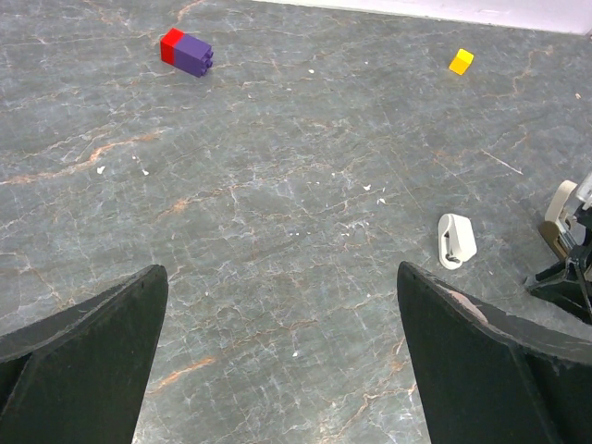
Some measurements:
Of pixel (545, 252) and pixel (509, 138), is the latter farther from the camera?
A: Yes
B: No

A: Yes

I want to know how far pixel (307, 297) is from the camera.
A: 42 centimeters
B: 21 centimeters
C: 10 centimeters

A: 42 centimeters

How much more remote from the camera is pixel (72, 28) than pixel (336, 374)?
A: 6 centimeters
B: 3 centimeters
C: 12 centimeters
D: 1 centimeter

C: 12 centimeters

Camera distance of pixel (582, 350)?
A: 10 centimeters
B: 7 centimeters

B: 7 centimeters

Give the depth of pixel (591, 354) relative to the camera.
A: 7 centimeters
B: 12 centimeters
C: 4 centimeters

A: 7 centimeters

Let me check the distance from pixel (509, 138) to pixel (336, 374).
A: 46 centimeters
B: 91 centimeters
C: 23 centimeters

A: 46 centimeters

